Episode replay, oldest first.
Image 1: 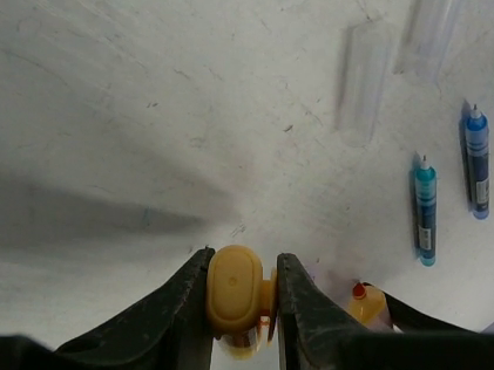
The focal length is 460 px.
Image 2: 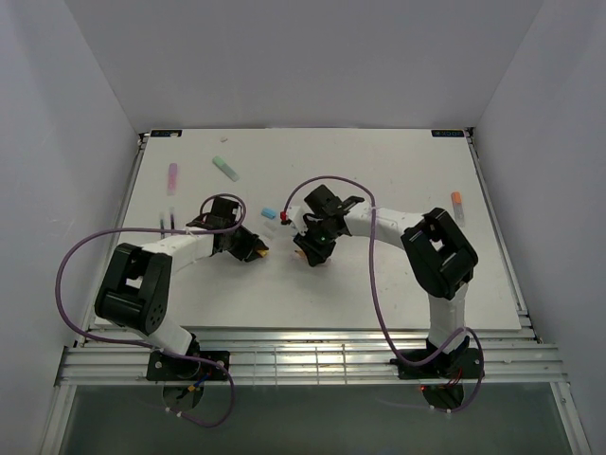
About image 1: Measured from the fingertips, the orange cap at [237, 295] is 1.1 inches away.
